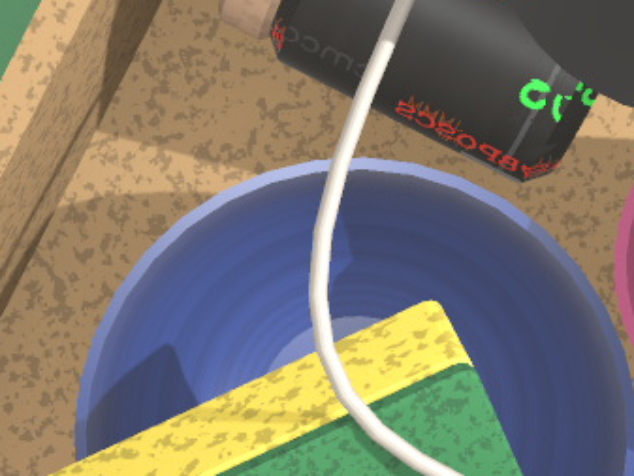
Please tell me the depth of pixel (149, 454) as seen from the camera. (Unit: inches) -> 20 inches
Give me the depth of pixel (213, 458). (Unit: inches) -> 20 inches
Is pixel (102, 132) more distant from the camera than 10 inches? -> Yes
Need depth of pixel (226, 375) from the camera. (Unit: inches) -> 24 inches
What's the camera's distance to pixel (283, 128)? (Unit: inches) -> 24 inches
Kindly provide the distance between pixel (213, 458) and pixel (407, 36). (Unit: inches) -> 5 inches
